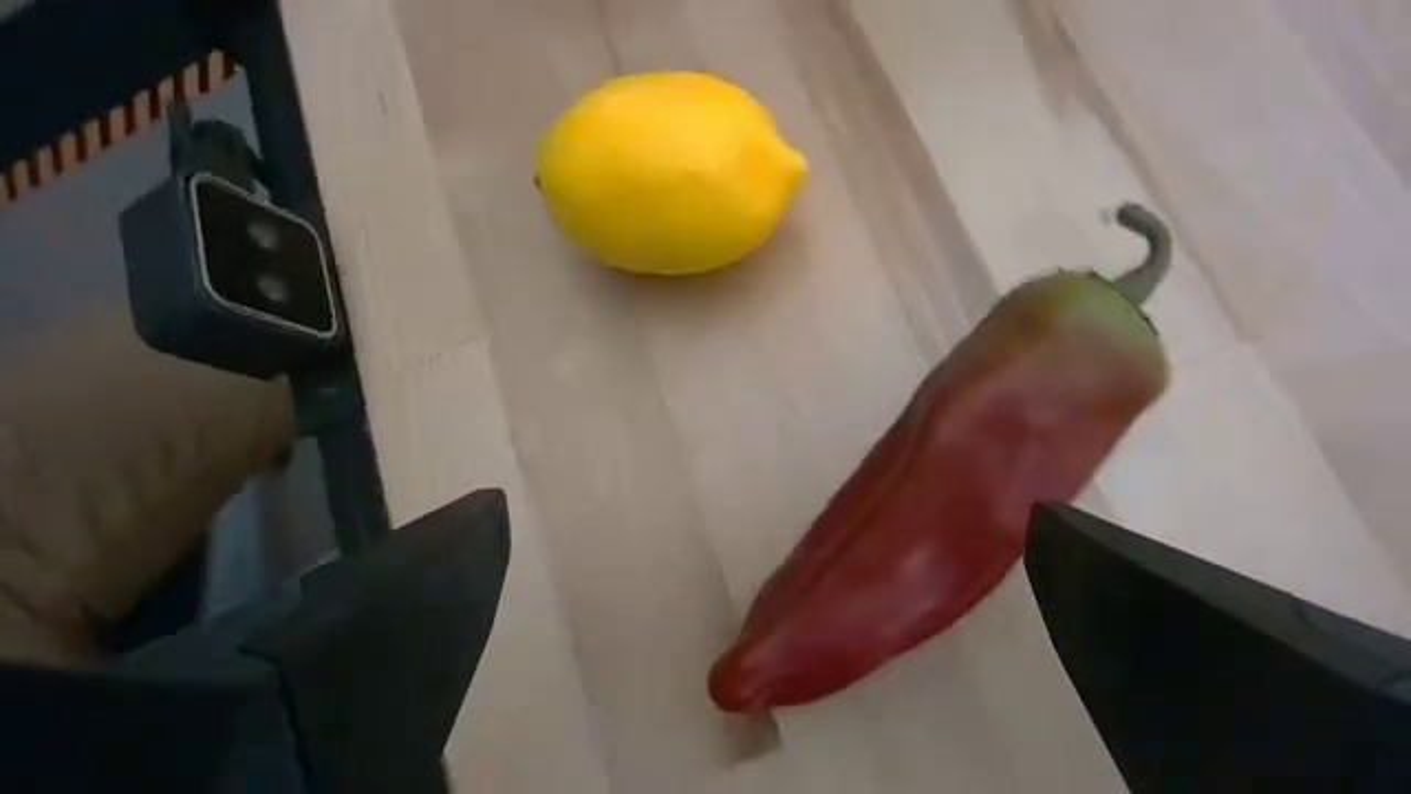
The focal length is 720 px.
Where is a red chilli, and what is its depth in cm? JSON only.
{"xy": [949, 497], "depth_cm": 14.9}
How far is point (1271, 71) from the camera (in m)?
0.18
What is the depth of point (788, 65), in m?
0.21
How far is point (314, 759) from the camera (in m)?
0.06
